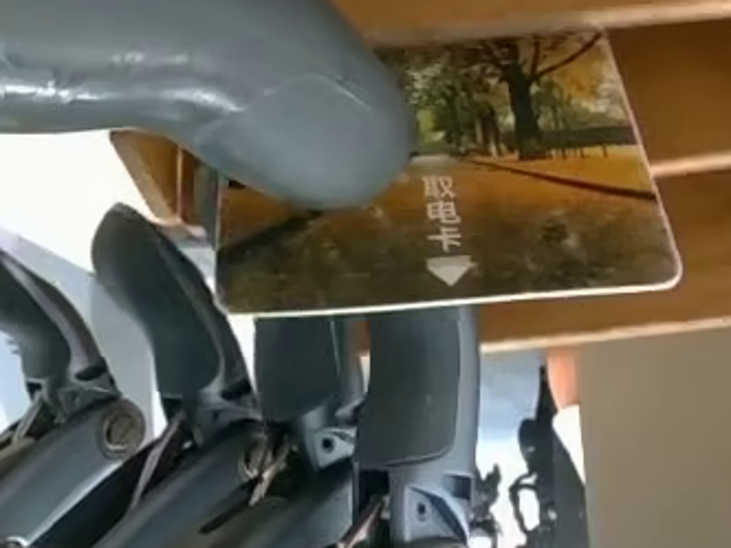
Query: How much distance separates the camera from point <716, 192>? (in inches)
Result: 6.3 in.
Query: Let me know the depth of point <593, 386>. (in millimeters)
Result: 314 mm.
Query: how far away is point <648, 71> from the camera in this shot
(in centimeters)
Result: 14.2 cm.
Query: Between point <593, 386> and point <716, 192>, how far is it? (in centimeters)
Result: 16.5 cm.
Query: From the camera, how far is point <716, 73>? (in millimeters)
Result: 139 mm.
